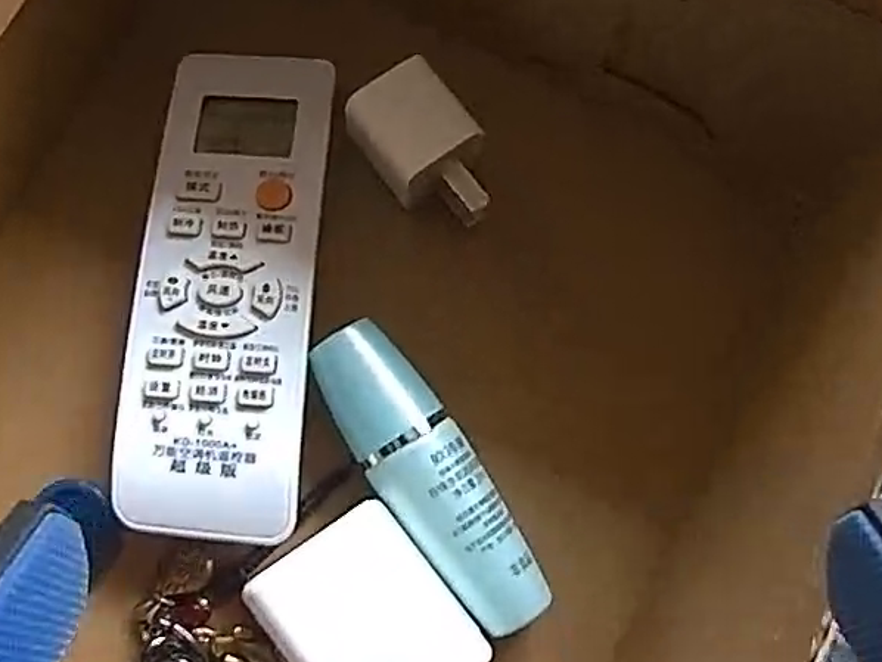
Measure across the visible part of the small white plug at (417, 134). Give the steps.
Actual size ≈ 4.7 cm
Opposite edges: (376, 78), (478, 218)
Apparent size = √((478 - 376)² + (218 - 78)²) = 173 px
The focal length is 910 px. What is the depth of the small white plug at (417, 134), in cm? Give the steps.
Distance from the camera = focal length × actual size / apparent size = 910 × 4.7 / 173 = 24.7 cm
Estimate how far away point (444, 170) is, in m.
0.244
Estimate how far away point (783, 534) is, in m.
0.165
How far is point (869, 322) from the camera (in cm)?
17.1
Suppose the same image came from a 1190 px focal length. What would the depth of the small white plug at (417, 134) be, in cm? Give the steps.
Distance from the camera = focal length × actual size / apparent size = 1190 × 4.7 / 173 = 32.3 cm
